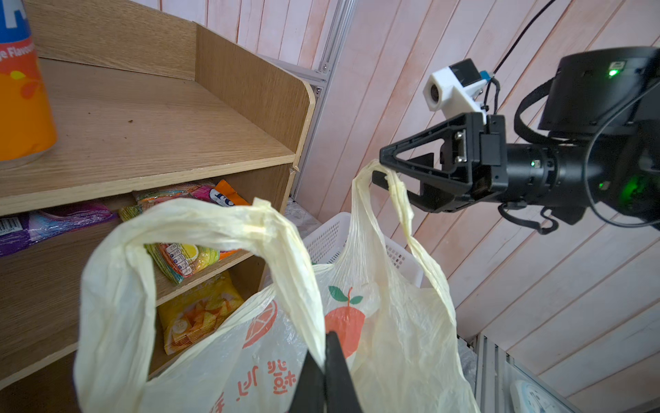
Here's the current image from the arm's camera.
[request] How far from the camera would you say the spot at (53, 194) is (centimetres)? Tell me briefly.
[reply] From where the picture was taken, the spot at (53, 194) is about 14.2 centimetres away.
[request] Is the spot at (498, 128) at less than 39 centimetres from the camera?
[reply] yep
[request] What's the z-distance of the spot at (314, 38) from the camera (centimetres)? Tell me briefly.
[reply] The estimated depth of the spot at (314, 38) from the camera is 62.1 centimetres.
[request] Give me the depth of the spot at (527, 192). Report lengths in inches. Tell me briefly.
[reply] The distance from the camera to the spot at (527, 192) is 8.7 inches.
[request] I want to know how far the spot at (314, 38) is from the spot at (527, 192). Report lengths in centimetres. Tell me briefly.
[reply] Taking depth into account, the spot at (314, 38) and the spot at (527, 192) are 62.1 centimetres apart.
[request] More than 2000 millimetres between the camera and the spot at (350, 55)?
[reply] nope
